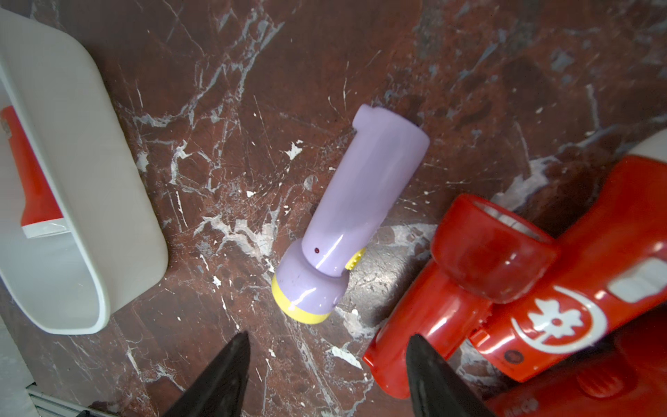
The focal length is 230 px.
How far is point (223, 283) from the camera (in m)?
0.221
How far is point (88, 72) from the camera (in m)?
0.192
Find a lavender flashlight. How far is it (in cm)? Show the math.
Pixel: (387, 148)
Edge pixels: (295, 319), (399, 116)
Span in pixels = √((399 - 295)² + (319 - 116)²) = 228 px
Physical span ≈ 12.1 cm
Distance = focal length · physical span / span in pixels = 230 · 12.1 / 228 = 12.2 cm
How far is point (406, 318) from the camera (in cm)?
13.6
